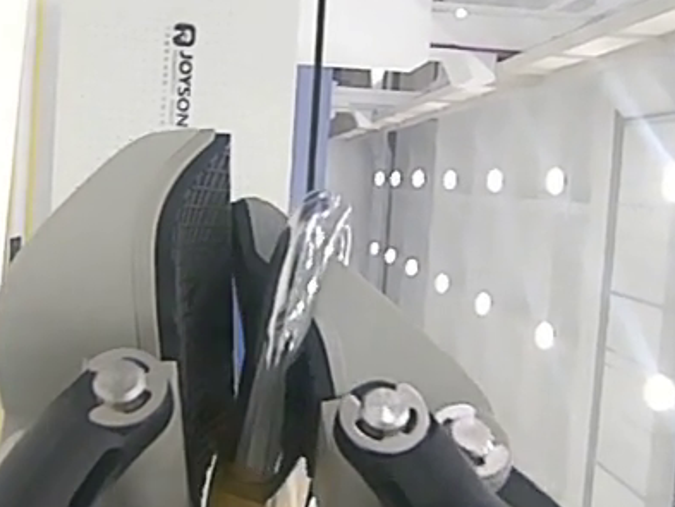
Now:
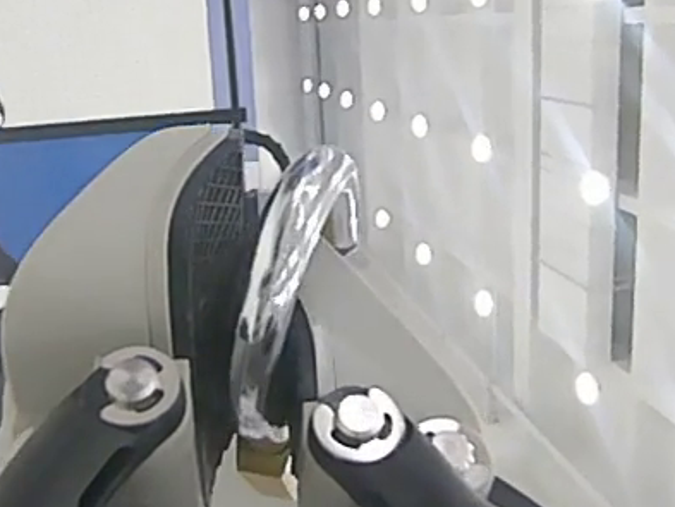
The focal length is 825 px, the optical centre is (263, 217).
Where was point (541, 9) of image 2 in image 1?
[618, 205]
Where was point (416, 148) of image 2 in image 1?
[478, 325]
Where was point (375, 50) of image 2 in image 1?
[446, 223]
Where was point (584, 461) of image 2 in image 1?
out of view
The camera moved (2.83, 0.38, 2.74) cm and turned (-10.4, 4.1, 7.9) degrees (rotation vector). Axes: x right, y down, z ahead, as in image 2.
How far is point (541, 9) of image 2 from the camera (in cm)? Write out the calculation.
In image 1: (618, 205)
Lens distortion: small
With the camera's turn undone = (618, 205) rotated by (10.4, -4.1, -7.9) degrees = (542, 11)
Parallax in y = 11 − 9 = 2 px, too small to triangulate
Depth by eye ≈ 550.0 cm
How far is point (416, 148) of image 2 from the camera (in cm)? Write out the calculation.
In image 1: (478, 325)
Lens distortion: small
With the camera's turn undone = (478, 325) rotated by (10.4, -4.1, -7.9) degrees = (418, 149)
Parallax in x = 418 − 416 = 2 px, too small to triangulate
Depth by eye ≈ 719.3 cm
